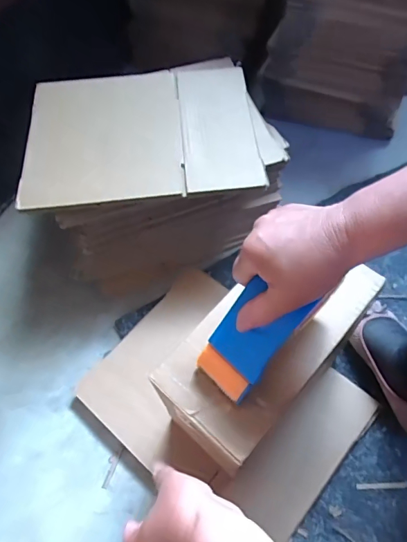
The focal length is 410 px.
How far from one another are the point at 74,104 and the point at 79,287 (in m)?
0.331

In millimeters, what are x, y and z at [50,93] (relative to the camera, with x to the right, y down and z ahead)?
(-276, -321, 749)

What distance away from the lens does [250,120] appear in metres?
0.709

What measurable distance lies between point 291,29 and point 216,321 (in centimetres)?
68.2

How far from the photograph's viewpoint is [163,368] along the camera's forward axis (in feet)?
1.418

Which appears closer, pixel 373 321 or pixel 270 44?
pixel 373 321

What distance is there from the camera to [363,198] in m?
0.307

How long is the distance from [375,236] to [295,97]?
2.440 feet

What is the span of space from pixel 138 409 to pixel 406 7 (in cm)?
80.9

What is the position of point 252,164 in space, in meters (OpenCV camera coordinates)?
(0.079, -0.171, 0.660)

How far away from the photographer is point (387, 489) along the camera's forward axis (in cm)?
57.9

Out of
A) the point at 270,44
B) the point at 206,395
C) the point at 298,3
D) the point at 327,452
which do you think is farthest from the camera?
the point at 270,44

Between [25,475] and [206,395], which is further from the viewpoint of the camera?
[25,475]

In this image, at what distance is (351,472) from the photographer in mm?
593

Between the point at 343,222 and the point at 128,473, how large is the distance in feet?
1.658

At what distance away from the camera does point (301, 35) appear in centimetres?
83.4

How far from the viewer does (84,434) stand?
64.8 cm

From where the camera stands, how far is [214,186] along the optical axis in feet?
2.059

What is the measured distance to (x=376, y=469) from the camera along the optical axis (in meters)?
0.593

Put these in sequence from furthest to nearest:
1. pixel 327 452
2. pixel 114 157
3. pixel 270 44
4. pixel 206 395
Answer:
pixel 270 44 → pixel 114 157 → pixel 327 452 → pixel 206 395

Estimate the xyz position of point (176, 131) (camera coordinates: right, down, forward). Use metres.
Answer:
(-0.045, -0.236, 0.700)

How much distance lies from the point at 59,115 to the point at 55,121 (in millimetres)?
14

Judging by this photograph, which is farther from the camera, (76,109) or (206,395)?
(76,109)
